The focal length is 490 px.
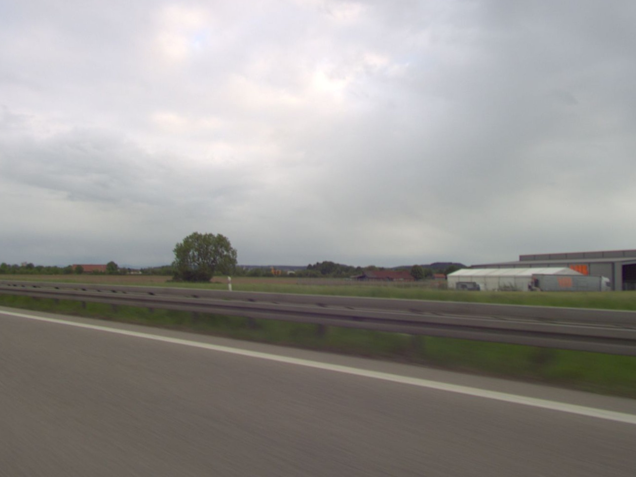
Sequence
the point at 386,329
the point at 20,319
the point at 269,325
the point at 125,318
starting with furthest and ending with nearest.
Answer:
the point at 20,319 > the point at 125,318 > the point at 269,325 > the point at 386,329

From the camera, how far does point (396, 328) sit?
25.8 feet

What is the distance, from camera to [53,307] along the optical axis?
1662cm

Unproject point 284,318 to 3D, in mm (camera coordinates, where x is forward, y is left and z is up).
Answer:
(9423, 642, -1506)

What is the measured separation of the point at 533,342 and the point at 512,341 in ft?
0.93

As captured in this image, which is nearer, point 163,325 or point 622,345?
point 622,345

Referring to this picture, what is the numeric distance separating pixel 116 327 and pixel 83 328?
742 mm

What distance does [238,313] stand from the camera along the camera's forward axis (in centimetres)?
1027

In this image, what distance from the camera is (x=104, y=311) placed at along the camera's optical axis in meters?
14.7

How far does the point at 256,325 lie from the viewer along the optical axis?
442 inches

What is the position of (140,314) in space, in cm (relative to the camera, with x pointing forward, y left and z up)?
(1366, 499, -208)

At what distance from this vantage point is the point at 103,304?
1407 cm

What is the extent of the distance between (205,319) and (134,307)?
2.47m

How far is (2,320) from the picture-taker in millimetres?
13463

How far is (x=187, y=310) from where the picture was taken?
11.4 meters

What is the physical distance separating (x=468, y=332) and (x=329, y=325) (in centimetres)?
253

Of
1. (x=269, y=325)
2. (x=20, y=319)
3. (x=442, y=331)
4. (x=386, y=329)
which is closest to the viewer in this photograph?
(x=442, y=331)

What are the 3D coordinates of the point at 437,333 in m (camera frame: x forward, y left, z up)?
(7.41, -1.79, -1.40)

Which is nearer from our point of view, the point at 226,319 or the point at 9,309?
the point at 226,319

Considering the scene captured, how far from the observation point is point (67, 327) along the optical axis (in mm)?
11630

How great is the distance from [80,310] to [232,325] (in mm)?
7098

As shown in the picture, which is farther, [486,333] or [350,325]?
[350,325]

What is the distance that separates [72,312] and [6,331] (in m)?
3.97
